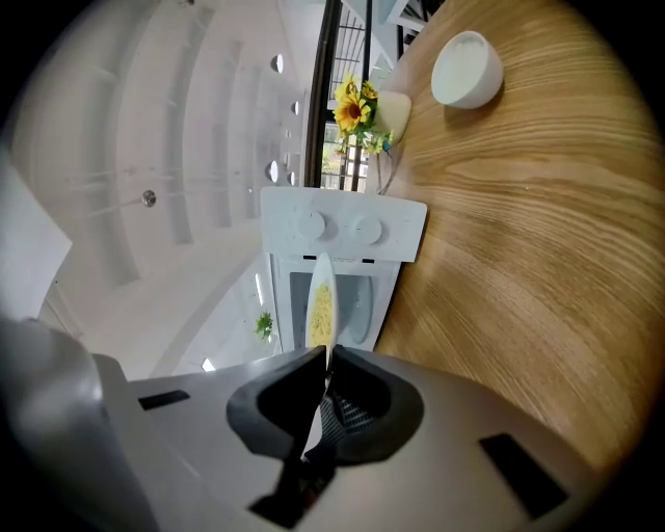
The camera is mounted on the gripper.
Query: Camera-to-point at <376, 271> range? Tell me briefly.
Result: About 279 mm.
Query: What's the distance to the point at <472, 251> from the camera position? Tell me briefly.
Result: Somewhere near 144 mm.
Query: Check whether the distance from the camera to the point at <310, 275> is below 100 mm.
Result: nope
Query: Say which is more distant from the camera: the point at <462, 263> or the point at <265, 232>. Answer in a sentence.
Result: My answer is the point at <265, 232>.
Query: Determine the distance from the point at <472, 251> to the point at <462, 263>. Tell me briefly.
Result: 19 mm or so.
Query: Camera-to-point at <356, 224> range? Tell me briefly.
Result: 196 mm or so.
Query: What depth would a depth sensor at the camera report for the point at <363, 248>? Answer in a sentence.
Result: Its depth is about 224 mm.
